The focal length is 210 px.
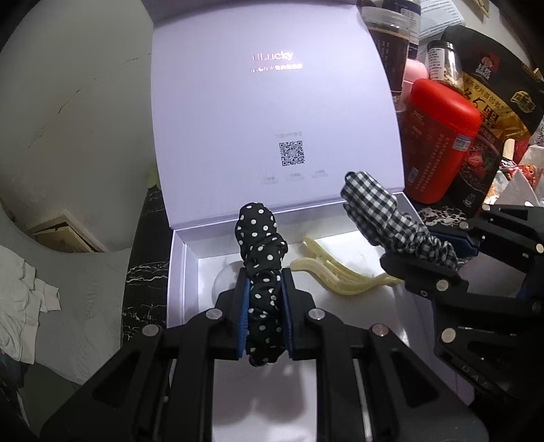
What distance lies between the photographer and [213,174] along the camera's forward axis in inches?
6.28

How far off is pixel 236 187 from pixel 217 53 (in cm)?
12.2

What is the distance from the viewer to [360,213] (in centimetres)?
11.8

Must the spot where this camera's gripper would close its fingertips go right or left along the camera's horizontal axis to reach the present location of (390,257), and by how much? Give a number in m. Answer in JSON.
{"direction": "right", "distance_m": 0.076}

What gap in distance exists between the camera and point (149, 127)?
0.33 meters

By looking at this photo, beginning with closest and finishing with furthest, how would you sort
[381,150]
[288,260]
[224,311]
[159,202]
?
[224,311]
[381,150]
[288,260]
[159,202]

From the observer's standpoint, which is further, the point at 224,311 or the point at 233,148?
the point at 233,148

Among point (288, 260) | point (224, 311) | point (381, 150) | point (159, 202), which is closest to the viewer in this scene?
point (224, 311)

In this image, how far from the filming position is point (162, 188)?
0.523ft

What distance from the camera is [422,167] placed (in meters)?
0.19

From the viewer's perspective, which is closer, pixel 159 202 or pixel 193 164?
pixel 193 164

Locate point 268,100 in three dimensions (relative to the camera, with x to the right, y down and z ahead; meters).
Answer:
(0.003, -0.094, 0.148)

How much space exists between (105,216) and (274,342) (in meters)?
0.63

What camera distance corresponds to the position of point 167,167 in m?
0.16

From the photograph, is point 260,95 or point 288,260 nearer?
point 260,95

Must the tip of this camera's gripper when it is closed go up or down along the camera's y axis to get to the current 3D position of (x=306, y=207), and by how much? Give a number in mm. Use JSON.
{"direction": "up", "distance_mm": 43}

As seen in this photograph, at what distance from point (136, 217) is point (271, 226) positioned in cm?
53.4

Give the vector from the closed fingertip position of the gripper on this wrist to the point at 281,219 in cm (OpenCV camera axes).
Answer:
(1.4, -3.4, 4.7)

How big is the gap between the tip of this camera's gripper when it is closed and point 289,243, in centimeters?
8.5

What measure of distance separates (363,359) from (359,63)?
221mm

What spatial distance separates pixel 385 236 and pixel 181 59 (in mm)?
210

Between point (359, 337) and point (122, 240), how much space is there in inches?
29.50

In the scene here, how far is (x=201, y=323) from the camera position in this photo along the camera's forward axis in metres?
0.07

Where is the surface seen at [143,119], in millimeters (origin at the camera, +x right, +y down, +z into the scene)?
(-228, -185, 312)

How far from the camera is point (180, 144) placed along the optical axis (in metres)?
0.15

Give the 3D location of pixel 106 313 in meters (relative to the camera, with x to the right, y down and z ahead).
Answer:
(-0.455, 0.276, 0.425)

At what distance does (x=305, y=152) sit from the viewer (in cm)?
15.9
